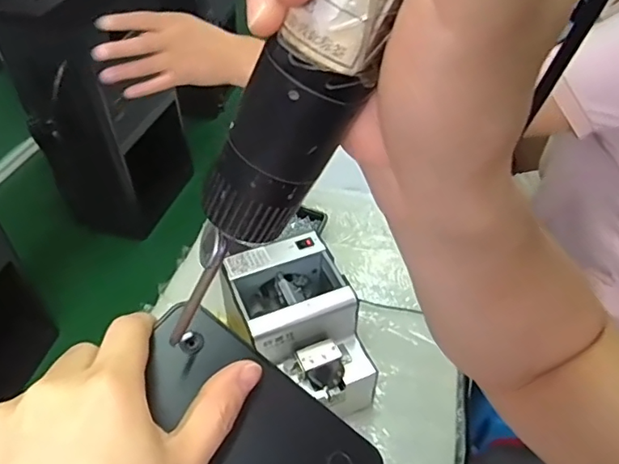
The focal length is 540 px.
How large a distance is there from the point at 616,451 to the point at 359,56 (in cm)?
25.2

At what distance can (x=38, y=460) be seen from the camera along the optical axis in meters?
0.195

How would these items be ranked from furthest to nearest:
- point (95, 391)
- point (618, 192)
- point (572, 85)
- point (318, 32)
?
point (618, 192) → point (572, 85) → point (95, 391) → point (318, 32)

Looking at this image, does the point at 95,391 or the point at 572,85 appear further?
the point at 572,85

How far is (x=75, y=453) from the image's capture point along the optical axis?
196 mm

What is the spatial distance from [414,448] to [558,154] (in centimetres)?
47.5

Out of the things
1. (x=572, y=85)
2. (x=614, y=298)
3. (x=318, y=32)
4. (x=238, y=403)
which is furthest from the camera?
(x=614, y=298)

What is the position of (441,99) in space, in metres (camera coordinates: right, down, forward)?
(0.033, -0.033, 0.135)

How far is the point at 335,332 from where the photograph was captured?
63.0cm

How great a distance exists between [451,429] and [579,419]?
0.351 m

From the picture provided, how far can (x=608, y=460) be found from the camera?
0.279 meters

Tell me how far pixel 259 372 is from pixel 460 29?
18.7cm

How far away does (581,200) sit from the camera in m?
0.835

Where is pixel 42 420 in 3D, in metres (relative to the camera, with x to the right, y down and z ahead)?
(-0.101, 0.071, 0.205)

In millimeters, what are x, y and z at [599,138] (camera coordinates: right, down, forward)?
(397, -128, 741)

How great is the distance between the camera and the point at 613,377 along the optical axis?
0.298 metres

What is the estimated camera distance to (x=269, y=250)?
0.639 meters

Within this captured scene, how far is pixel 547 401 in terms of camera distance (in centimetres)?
30.5

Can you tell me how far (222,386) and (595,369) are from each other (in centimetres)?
20.5

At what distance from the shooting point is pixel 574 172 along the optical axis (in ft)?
2.653

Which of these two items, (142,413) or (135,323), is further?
(135,323)
